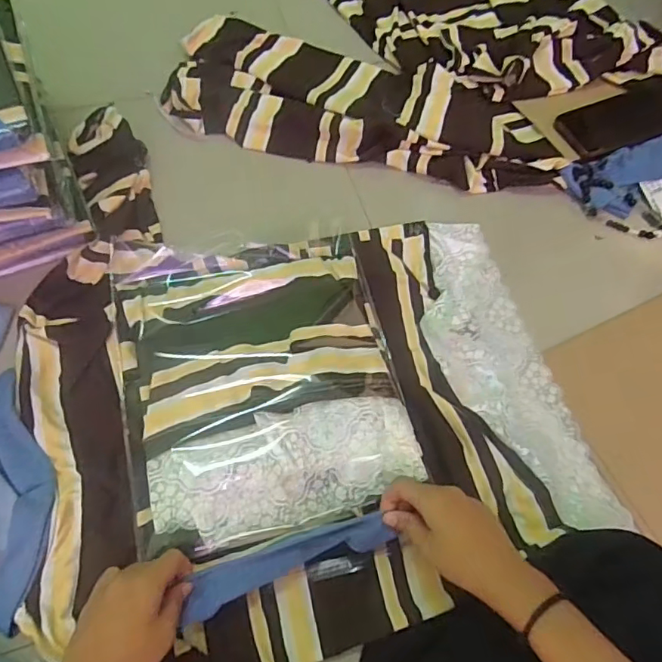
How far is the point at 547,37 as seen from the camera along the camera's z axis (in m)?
0.709

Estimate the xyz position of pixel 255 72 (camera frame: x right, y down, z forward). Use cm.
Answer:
(-10.3, -34.6, 69.3)

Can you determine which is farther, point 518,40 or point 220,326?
point 518,40

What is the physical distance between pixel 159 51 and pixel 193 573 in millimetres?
681

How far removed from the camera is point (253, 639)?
43.7 centimetres

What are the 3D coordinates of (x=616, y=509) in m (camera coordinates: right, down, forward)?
(0.270, 0.169, 0.506)

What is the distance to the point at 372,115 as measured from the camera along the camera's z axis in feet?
2.223

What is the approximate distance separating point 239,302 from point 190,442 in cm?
15.2

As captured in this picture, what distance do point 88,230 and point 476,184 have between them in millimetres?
458

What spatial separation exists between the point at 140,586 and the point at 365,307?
329 millimetres

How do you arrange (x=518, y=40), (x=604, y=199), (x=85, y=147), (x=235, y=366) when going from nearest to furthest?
(x=235, y=366)
(x=85, y=147)
(x=604, y=199)
(x=518, y=40)

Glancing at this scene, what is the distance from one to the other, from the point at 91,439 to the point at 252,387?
0.163 m

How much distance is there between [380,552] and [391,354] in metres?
0.194

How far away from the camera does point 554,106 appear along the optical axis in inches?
27.55

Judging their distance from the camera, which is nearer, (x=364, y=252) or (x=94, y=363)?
(x=94, y=363)

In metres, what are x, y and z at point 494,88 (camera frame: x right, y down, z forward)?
(0.222, -0.330, 0.713)

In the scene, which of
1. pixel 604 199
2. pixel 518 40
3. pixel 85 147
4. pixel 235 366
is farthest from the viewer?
pixel 518 40

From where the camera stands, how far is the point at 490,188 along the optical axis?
2.173ft

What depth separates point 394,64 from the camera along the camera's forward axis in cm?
72.8

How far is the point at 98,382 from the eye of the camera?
515 mm

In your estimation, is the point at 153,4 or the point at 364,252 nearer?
the point at 364,252

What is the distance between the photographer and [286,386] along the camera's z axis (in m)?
0.502

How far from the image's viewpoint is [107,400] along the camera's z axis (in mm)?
507
